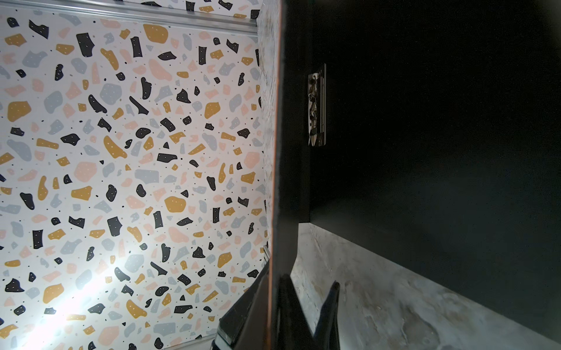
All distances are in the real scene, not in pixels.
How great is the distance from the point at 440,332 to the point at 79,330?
94.6cm

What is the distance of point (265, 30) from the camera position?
0.53 m

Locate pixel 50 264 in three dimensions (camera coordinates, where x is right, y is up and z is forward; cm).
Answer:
(-67.5, -25.5, 58.5)

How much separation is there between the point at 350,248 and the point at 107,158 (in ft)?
2.35

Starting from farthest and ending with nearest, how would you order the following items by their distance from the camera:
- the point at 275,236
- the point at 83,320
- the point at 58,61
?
the point at 83,320, the point at 58,61, the point at 275,236

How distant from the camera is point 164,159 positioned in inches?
25.22

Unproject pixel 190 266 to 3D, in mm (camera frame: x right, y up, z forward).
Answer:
(-303, -308, 692)

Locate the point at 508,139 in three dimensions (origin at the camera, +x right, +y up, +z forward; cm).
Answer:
(12.1, 1.7, 10.2)

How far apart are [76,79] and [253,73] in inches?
20.11

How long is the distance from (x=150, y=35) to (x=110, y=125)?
0.926ft

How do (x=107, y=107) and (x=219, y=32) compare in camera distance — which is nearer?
(x=107, y=107)

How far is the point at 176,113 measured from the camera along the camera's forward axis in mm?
636

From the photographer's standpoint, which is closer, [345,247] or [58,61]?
[345,247]

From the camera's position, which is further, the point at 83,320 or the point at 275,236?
the point at 83,320

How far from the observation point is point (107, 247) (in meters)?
0.62

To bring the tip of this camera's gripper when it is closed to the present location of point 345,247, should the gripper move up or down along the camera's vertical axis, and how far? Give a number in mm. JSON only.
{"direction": "down", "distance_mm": 39}

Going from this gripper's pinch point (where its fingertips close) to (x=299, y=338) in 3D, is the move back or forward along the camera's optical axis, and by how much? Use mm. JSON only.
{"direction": "back", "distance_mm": 35}

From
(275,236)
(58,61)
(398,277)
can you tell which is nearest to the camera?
(275,236)

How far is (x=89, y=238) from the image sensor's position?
60.6cm

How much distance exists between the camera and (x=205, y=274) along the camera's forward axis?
70.8 cm

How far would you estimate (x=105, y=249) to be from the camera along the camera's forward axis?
0.62 metres

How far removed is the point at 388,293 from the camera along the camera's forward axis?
0.626 ft

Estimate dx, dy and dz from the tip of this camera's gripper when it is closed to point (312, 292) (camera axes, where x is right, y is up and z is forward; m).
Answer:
(0.067, -0.154, 0.263)

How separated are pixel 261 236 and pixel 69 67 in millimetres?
756

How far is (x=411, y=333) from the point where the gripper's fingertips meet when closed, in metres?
0.16

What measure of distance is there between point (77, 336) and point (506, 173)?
102.7 cm

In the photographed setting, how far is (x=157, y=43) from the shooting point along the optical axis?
1.964ft
